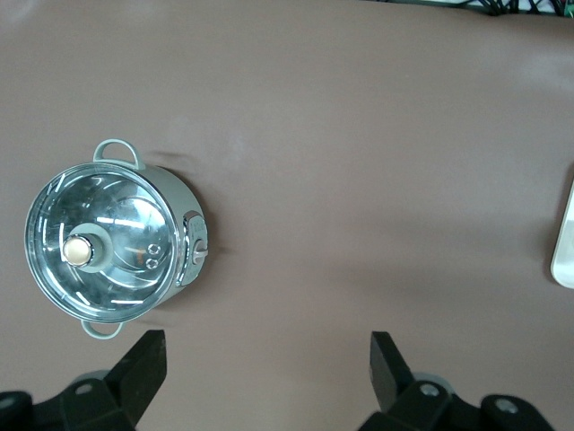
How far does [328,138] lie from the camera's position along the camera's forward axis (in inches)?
23.68

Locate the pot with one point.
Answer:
(112,241)

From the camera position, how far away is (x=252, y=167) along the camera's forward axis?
61.8 centimetres

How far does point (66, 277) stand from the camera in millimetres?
532

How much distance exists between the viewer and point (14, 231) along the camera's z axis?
666 millimetres

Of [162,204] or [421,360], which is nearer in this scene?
[162,204]

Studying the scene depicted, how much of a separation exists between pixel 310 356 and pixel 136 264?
0.347m

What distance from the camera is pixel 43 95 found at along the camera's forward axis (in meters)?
0.638

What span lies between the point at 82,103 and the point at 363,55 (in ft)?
1.677

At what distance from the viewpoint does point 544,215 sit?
0.583m

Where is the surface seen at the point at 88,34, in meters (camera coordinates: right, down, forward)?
(-0.364, -0.333, 0.621)

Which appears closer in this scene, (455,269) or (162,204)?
(162,204)

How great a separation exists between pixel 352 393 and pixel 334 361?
0.230ft

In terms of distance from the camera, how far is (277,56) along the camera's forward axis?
0.596 metres

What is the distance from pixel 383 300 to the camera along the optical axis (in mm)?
619

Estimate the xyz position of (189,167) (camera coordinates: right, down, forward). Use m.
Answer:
(-0.181, -0.094, 0.627)

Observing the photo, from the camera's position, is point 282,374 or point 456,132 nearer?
point 456,132

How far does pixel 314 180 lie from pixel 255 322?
28.2cm
